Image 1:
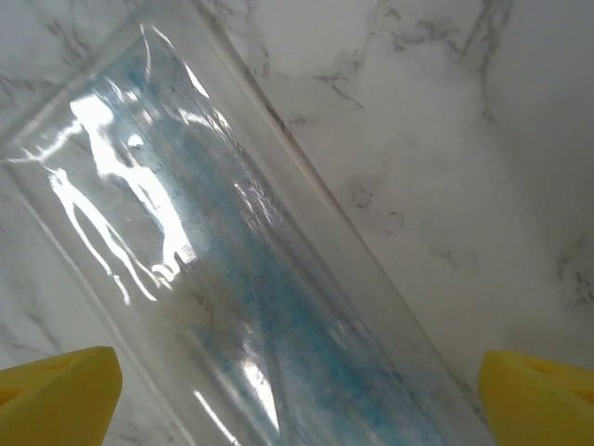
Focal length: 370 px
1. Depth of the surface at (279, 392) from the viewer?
12.1 centimeters or so.
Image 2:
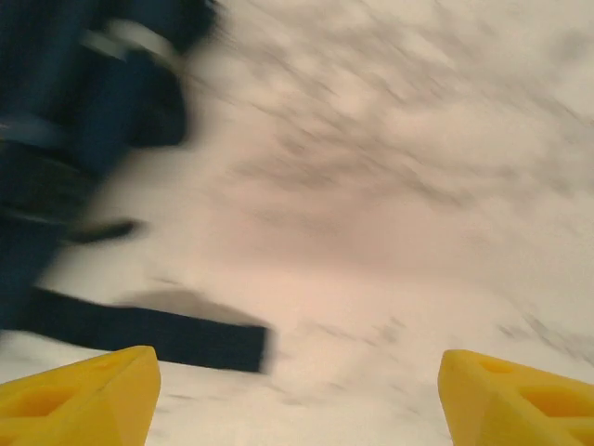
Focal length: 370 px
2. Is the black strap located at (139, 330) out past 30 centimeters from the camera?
No.
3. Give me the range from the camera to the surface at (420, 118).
I'd estimate 25.5 centimeters.
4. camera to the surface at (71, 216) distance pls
Close to 18.2 centimeters.
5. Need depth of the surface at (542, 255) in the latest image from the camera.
Around 23.5 centimeters.
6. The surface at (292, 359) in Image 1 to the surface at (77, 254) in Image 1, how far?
Looks like 8.2 centimeters.
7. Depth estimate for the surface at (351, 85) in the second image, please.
It's roughly 25.7 centimeters from the lens.
